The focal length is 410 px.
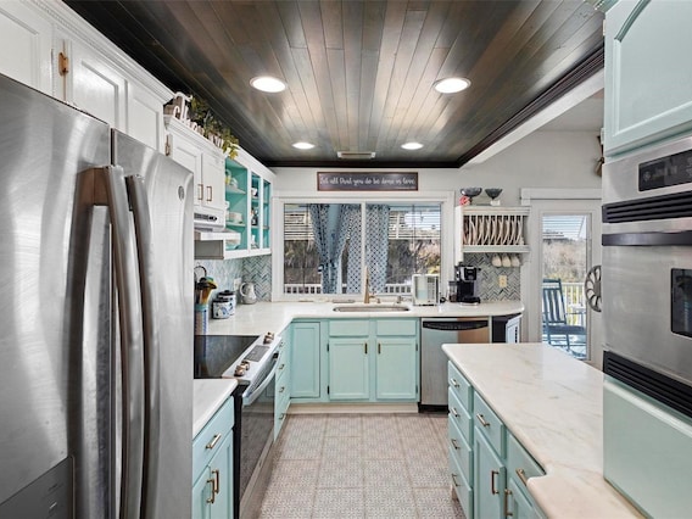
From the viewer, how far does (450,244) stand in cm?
452

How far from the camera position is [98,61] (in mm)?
1428

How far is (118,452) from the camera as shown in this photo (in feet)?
2.20

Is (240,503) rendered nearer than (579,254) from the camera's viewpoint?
Yes

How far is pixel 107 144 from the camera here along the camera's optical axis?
658mm

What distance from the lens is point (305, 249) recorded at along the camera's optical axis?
185 inches

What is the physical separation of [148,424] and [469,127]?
122 inches

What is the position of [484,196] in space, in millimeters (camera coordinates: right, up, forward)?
(1536, 696, 4486)

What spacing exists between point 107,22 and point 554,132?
424 cm

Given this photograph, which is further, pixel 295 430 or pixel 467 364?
pixel 295 430

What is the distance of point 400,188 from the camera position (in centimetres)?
451

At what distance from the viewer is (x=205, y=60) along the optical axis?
2.03 metres

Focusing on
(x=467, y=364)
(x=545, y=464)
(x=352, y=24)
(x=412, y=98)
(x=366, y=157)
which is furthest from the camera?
(x=366, y=157)

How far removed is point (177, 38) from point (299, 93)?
784 millimetres

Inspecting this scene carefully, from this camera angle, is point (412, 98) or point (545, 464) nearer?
point (545, 464)

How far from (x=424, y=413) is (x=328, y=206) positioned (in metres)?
2.41

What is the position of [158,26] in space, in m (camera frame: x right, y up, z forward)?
(-0.78, 0.98, 1.74)

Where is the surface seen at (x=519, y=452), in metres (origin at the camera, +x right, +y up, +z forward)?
(0.59, -0.66, 1.37)

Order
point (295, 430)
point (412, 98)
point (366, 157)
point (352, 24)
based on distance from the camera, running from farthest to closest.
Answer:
point (366, 157) → point (295, 430) → point (412, 98) → point (352, 24)

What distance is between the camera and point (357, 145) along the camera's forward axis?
373 centimetres

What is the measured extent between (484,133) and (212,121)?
6.93 feet

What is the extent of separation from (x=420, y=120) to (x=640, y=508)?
261 centimetres

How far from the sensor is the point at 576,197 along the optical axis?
14.4 feet
